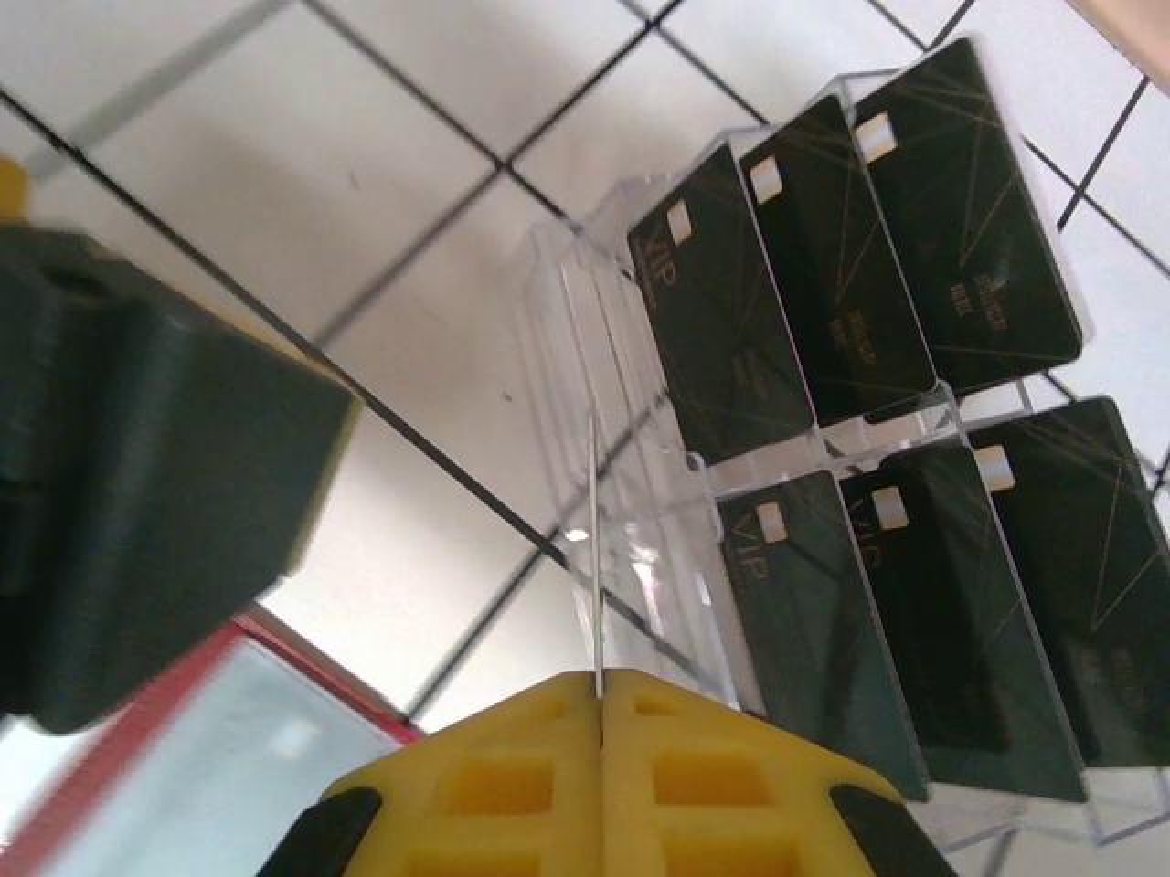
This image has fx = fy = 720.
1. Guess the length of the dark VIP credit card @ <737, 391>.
about 83 mm
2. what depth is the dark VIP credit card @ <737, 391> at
about 210 mm
